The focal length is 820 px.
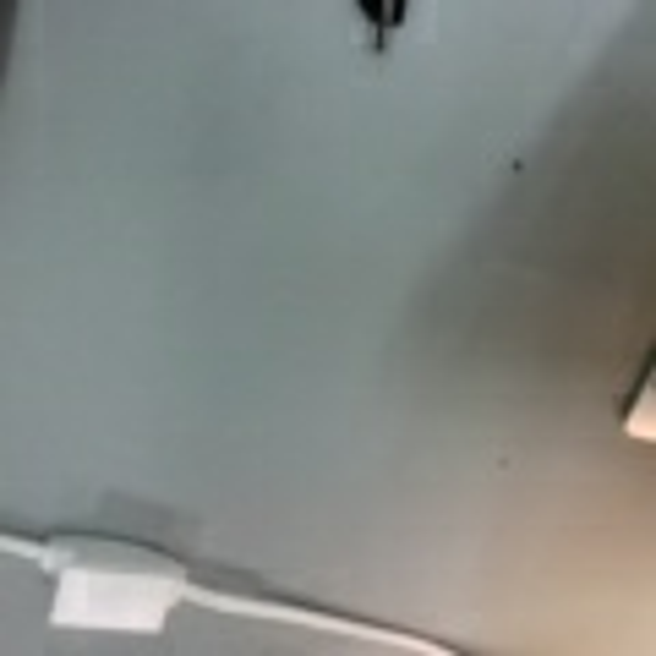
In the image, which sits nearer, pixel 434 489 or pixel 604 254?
pixel 604 254

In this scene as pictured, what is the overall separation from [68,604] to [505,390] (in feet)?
0.635

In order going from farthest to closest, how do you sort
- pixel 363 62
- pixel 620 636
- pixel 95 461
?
pixel 620 636 > pixel 95 461 > pixel 363 62

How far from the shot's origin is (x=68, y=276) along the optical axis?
30.5cm

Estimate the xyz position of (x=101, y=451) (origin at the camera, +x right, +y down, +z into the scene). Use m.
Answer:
(-0.102, 0.039, 0.336)

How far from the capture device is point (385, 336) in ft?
1.049

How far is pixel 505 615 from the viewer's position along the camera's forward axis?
379mm

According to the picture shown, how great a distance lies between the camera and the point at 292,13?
27.1cm

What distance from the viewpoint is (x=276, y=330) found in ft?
1.040

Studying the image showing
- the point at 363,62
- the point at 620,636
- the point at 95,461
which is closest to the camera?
the point at 363,62

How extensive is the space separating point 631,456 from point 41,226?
0.814 ft

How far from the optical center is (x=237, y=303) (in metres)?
0.312

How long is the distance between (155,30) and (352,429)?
16.3cm

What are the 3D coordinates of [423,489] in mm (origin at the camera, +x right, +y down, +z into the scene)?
(29, 57, 350)

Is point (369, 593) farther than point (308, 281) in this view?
Yes

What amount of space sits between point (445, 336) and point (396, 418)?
40mm

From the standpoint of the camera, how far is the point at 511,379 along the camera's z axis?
330 millimetres

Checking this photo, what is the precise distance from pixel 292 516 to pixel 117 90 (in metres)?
0.182

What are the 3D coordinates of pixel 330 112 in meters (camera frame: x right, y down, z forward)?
(-0.008, -0.083, 0.284)

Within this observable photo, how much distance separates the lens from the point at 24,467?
1.107 feet

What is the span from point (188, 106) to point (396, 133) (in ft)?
0.234

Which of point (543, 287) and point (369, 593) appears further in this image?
point (369, 593)

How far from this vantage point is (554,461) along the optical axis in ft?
1.137
